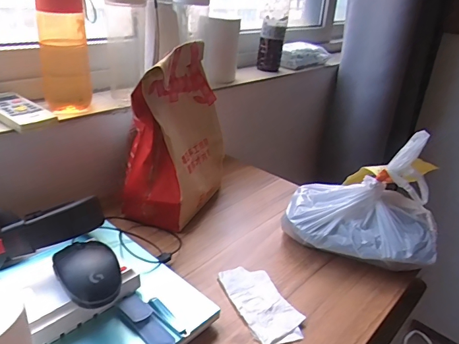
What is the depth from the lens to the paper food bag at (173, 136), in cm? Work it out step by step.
Edge pixels: (192, 41), (176, 232)
True size parallel to the image plane ≈ 32.0 cm
Size in the image = √((192 - 176)² + (232 - 41)²) = 192 px
Focal length ≈ 390 px
Depth = focal length × true size / size in the image = 390 × 32.0 / 192 = 65.0 cm
